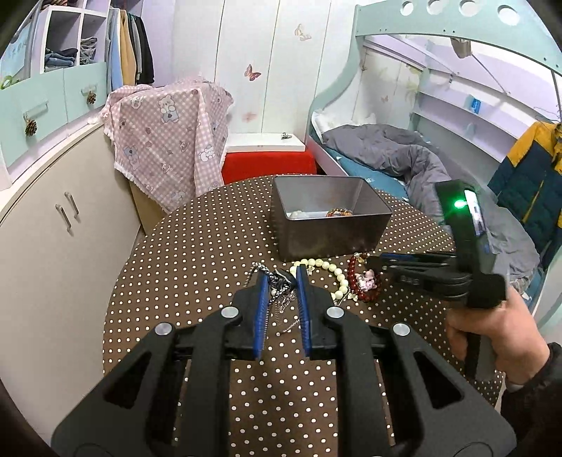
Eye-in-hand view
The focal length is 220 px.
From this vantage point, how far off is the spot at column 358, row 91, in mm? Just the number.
1554
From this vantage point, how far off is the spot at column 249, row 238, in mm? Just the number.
286
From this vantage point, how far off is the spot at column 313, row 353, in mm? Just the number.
60
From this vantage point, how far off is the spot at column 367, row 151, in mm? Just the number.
1244
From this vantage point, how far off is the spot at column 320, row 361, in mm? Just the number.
166
